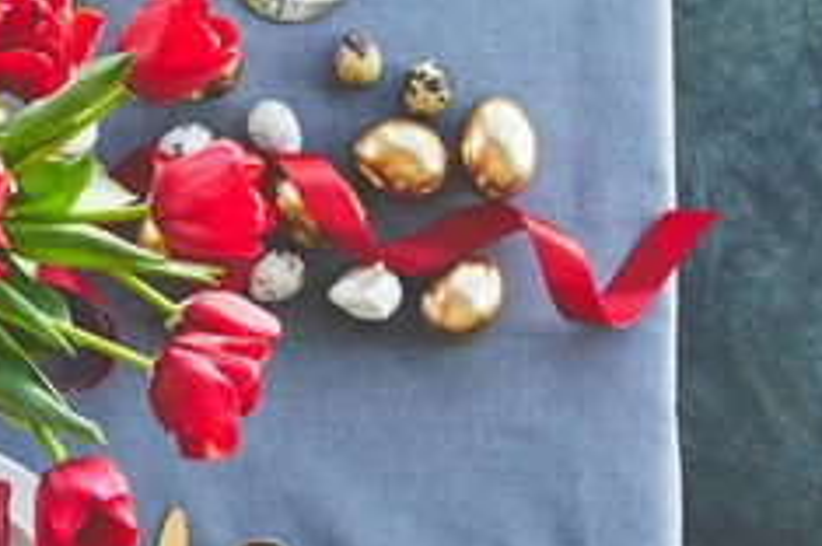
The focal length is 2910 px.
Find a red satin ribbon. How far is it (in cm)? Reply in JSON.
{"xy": [491, 232], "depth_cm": 166.7}
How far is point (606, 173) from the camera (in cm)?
169.9
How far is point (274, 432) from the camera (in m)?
1.687
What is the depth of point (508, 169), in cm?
166.0
